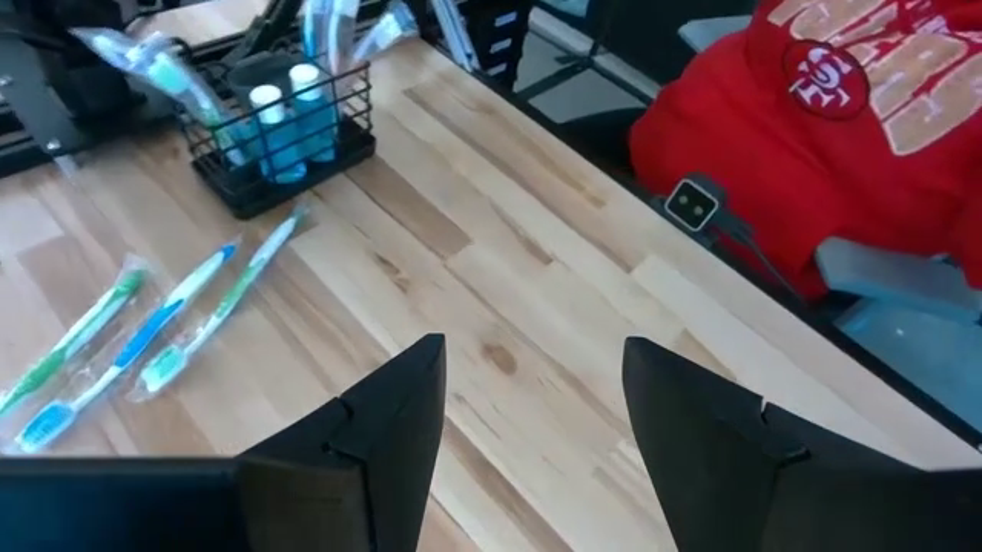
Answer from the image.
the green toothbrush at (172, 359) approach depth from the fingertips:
20 centimetres.
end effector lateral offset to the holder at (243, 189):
Left by 22 centimetres.
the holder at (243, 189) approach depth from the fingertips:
32 centimetres.
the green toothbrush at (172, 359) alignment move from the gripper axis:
Left by 23 centimetres, down by 11 centimetres.
